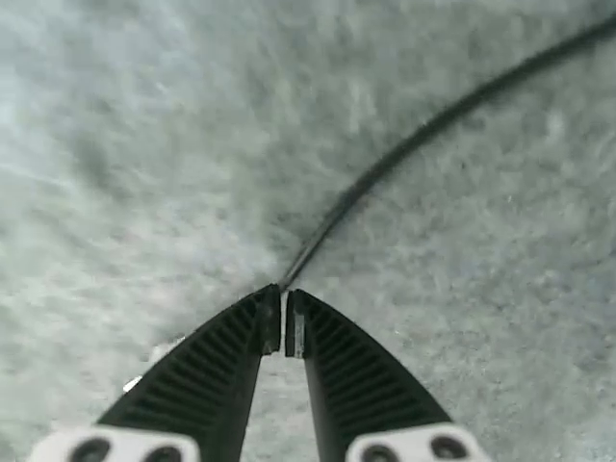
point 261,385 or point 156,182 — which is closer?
point 156,182

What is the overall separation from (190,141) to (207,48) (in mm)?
24

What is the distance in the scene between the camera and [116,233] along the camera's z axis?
0.127 metres

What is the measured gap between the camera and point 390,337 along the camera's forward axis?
0.462ft

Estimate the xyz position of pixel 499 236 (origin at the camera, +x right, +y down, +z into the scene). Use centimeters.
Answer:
(5.2, 0.1, 12.5)

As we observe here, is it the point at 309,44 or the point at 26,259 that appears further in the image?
the point at 26,259

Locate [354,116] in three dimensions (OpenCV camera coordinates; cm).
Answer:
(1.0, -2.9, 11.2)

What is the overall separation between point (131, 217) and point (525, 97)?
0.362ft

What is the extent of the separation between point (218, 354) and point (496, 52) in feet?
0.317

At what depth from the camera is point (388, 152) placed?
0.115m

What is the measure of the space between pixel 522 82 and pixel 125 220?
4.42 inches

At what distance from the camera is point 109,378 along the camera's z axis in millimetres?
151

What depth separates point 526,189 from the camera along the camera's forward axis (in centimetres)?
11.8

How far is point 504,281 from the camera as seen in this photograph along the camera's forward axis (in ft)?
0.429

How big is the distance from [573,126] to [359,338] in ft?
0.251

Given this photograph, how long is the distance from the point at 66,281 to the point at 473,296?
12.5cm

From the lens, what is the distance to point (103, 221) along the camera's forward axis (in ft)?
0.413

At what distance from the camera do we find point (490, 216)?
0.400 ft

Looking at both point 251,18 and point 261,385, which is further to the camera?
point 261,385

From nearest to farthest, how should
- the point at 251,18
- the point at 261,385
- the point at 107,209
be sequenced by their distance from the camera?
the point at 251,18 → the point at 107,209 → the point at 261,385

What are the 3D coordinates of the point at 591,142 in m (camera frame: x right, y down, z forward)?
(0.071, -0.023, 0.113)

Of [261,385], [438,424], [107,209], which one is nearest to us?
[438,424]

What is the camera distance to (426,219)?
0.404 feet
